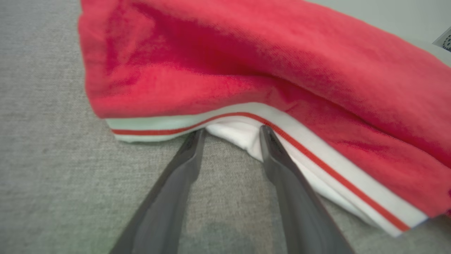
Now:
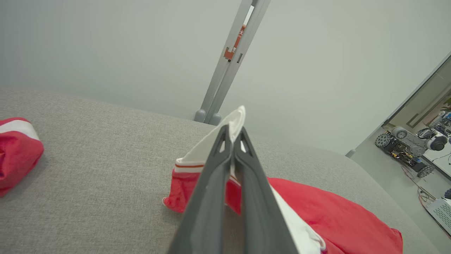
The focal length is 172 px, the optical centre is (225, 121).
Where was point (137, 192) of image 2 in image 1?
[77, 90]
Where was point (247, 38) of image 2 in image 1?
out of view
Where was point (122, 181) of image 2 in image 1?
[47, 75]
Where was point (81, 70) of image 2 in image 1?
out of view
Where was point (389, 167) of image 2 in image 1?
out of view
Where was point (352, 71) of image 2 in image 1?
out of view
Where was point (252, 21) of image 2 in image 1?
out of view
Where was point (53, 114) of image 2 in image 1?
out of view
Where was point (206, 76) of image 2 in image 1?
out of view
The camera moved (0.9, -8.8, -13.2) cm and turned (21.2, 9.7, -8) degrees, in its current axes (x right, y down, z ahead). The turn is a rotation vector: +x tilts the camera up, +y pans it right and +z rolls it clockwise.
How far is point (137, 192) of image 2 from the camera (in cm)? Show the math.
In image 1: (77, 90)
Lens distortion: too large to triangulate
Depth by eye ~ 21.7 cm
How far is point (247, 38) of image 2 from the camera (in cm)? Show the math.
In image 1: out of view, so can't triangulate
Depth by eye ~ 58.0 cm
